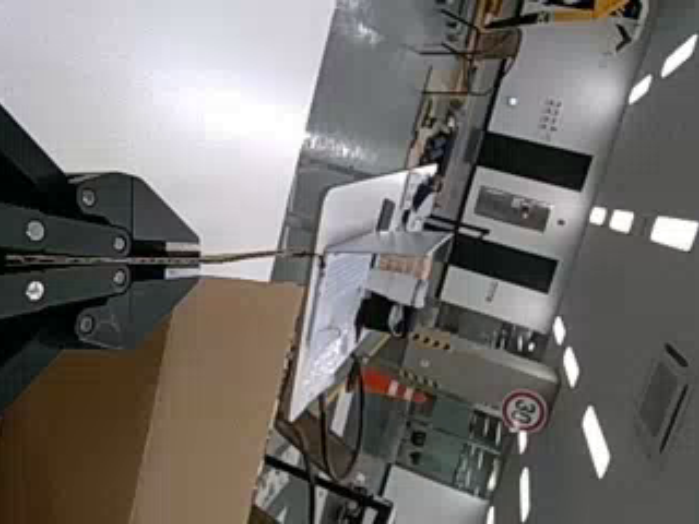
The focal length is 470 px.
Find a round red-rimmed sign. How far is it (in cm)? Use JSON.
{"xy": [525, 409], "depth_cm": 479.5}
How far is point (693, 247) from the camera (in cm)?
423.8
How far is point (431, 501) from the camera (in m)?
10.983
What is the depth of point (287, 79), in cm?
49.9
